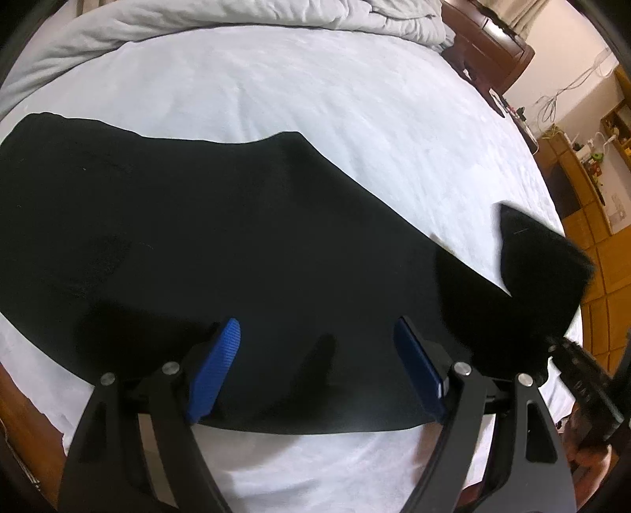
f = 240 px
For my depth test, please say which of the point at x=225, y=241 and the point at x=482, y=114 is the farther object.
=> the point at x=482, y=114
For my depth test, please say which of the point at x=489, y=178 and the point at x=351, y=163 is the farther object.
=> the point at x=489, y=178
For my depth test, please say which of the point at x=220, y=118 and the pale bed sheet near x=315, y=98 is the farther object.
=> the pale bed sheet near x=315, y=98
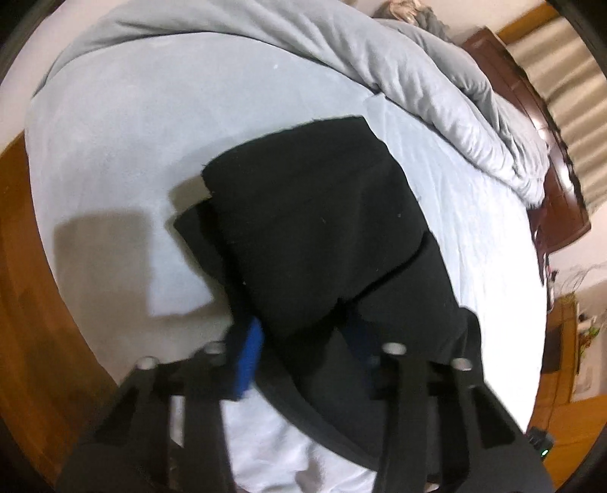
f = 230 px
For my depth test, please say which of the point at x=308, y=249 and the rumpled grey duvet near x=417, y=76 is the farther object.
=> the rumpled grey duvet near x=417, y=76
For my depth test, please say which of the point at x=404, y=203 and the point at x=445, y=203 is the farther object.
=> the point at x=445, y=203
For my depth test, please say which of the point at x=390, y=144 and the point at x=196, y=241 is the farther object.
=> the point at x=390, y=144
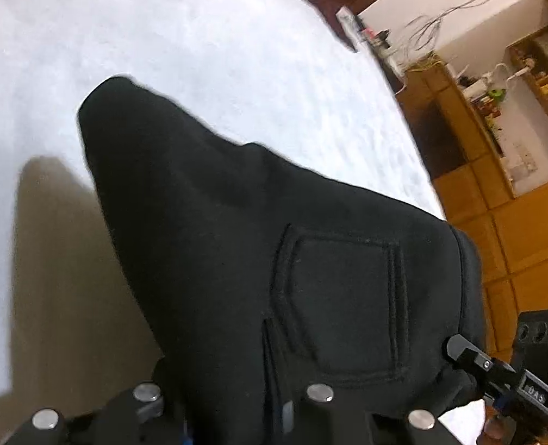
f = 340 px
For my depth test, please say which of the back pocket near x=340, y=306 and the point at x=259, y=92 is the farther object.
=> the point at x=259, y=92
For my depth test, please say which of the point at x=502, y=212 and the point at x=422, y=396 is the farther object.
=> the point at x=502, y=212
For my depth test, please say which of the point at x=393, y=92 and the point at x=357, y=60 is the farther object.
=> the point at x=393, y=92
